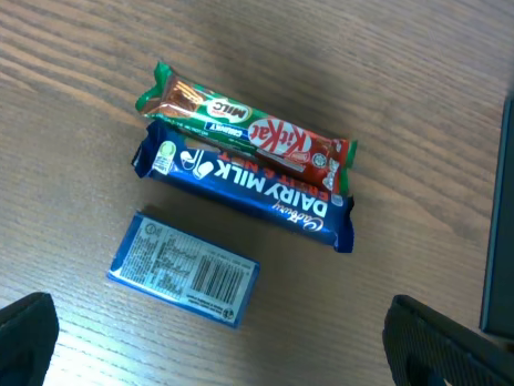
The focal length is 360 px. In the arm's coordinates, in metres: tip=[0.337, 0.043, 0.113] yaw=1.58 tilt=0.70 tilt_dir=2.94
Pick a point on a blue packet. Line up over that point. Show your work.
Blue packet: pixel (168, 264)
Where the gripper would land: (182, 291)
Error right in the picture ≈ -0.008 m
Error up in the picture ≈ 0.014 m
Picture right, in the arm's axes = (cos(yaw), sin(yaw)) = (cos(1.58), sin(1.58)) = (-0.009, 1.000)
Picture up, in the arm's axes = (-sin(yaw), cos(yaw)) = (-1.000, -0.009)
Move = error right × picture right + error up × picture up = -0.008 × (-0.009, 1.000) + 0.014 × (-1.000, -0.009) = (-0.014, -0.008) m
Target = tip + move = (0.337, 0.043) + (-0.014, -0.008) = (0.323, 0.035) m
Length of the move = √((-0.014)² + (-0.008)²) = 0.016 m
Lined up to begin with (within 0.02 m)? 0.016 < 0.02, so yes
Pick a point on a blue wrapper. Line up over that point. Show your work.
Blue wrapper: pixel (228, 179)
Where the gripper would land: (182, 291)
Error right in the picture ≈ 0.027 m
Error up in the picture ≈ 0.065 m
Picture right, in the arm's axes = (cos(yaw), sin(yaw)) = (cos(1.58), sin(1.58)) = (-0.009, 1.000)
Picture up, in the arm's axes = (-sin(yaw), cos(yaw)) = (-1.000, -0.009)
Move = error right × picture right + error up × picture up = 0.027 × (-0.009, 1.000) + 0.065 × (-1.000, -0.009) = (-0.065, 0.026) m
Target = tip + move = (0.337, 0.043) + (-0.065, 0.026) = (0.272, 0.069) m
Length of the move = √((-0.065)² + 0.026²) = 0.070 m
Lined up to begin with (within 0.02 m)? 0.070 ≥ 0.02, so no
